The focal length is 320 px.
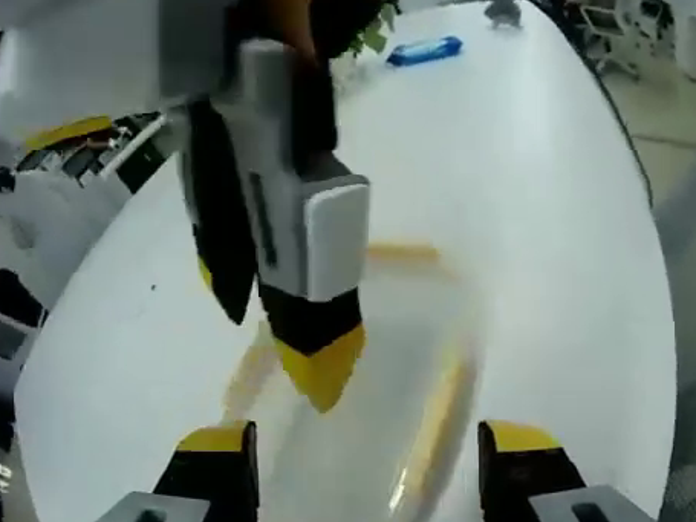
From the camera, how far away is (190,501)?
0.054 metres

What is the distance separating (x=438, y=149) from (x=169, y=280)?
1.319 ft

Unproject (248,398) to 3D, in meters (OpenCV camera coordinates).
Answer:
(-0.084, 0.113, 0.243)

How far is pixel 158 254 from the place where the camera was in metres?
0.488

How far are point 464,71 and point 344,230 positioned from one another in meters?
0.615

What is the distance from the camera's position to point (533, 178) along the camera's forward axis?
0.281 m

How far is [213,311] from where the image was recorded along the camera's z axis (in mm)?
332

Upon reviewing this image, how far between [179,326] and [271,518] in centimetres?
24.4

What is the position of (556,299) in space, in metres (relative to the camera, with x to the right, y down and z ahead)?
(0.148, 0.026, 0.198)

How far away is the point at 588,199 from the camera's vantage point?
237 mm

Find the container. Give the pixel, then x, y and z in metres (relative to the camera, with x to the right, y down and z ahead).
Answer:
(372,426), at (0.015, 0.108, 0.194)

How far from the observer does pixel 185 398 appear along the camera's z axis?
0.876 ft

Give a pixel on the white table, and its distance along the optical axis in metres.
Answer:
(540,166), 0.288 metres

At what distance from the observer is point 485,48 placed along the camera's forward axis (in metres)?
0.603

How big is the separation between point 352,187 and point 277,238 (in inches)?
0.91

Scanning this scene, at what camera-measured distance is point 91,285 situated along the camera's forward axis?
585 millimetres

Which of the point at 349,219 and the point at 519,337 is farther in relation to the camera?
the point at 519,337

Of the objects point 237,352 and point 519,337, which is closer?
point 519,337

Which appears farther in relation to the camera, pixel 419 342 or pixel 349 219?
pixel 419 342
